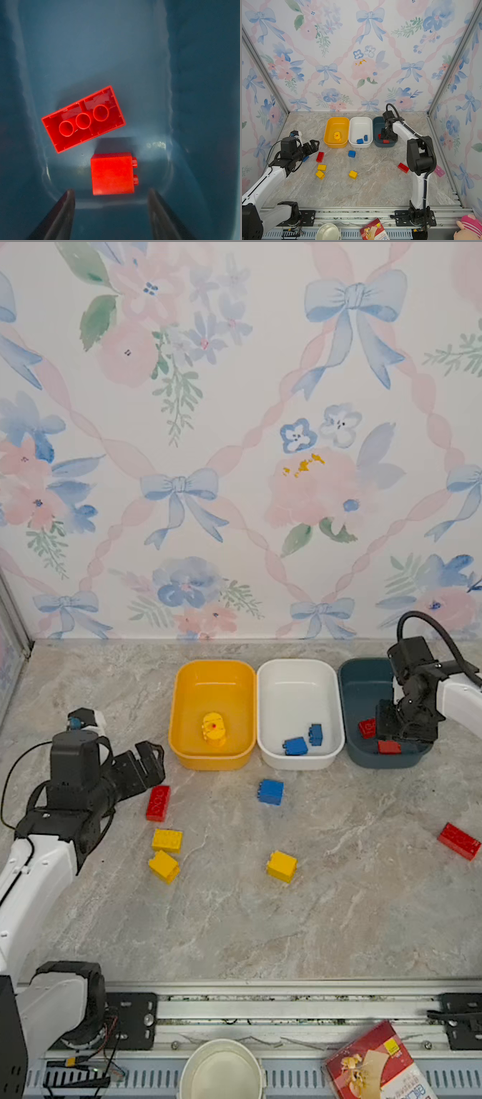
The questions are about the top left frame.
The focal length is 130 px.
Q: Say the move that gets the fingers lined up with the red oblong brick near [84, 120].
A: left: 2.2 cm, up: 3.6 cm
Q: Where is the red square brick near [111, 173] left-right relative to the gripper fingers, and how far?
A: right: 0.2 cm
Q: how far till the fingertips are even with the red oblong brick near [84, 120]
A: approximately 4.1 cm
